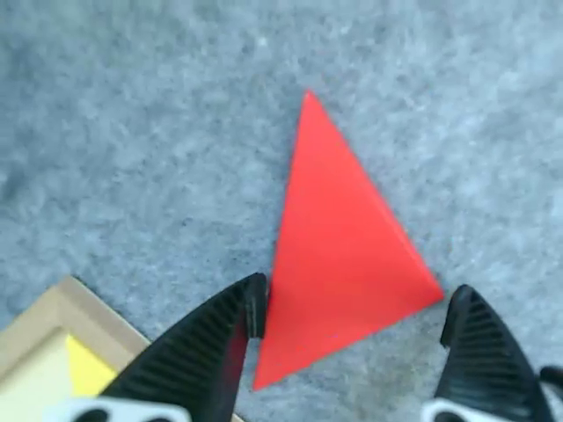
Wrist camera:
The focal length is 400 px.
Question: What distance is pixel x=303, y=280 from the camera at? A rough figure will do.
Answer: 0.11 metres

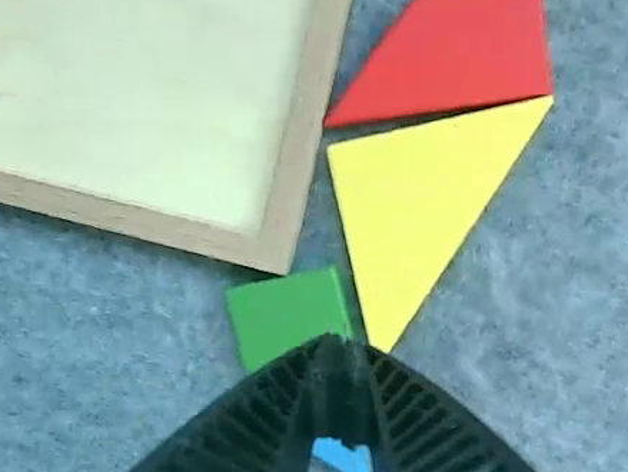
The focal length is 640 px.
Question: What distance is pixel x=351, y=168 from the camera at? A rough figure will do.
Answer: 0.19 metres

